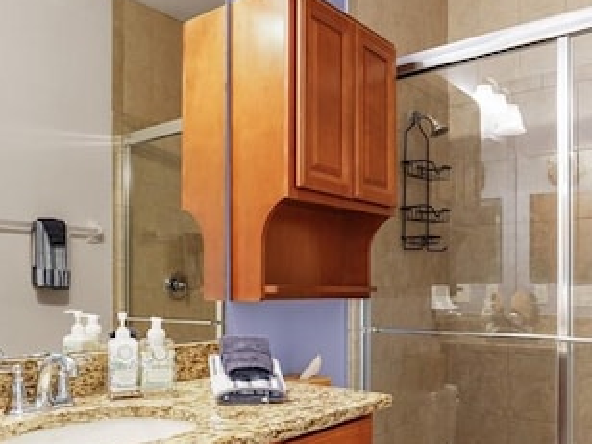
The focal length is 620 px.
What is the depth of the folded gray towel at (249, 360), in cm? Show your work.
Endpoints: (220, 357), (273, 357)
Actual size ~ 12.7 cm
Apparent size = 273 - 220 = 53 px
Distance from the camera = focal length * actual size / apparent size = 620 * 12.7 / 53 = 148.6 cm
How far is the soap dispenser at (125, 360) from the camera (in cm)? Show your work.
Endpoints: (122, 312), (122, 397)
Actual size ~ 19.7 cm
Apparent size = 397 - 312 = 85 px
Distance from the camera = focal length * actual size / apparent size = 620 * 19.7 / 85 = 143.7 cm
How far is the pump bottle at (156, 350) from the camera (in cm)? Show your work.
Endpoints: (158, 317), (158, 392)
Actual size ~ 18.4 cm
Apparent size = 392 - 317 = 75 px
Distance from the camera = focal length * actual size / apparent size = 620 * 18.4 / 75 = 152.1 cm
